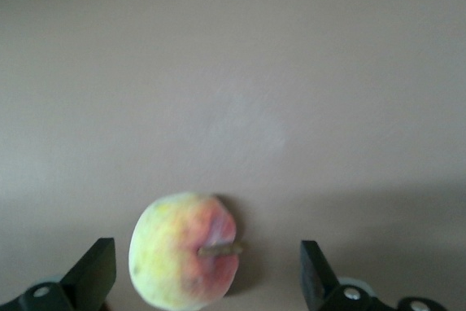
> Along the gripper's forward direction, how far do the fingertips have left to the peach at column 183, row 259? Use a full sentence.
Measured along the approach axis, the fingertips are short of the peach at column 183, row 259 by 26 mm.
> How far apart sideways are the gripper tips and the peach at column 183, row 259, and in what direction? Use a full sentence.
With respect to the gripper tips, the lateral displacement of the peach at column 183, row 259 is 18 mm to the left.
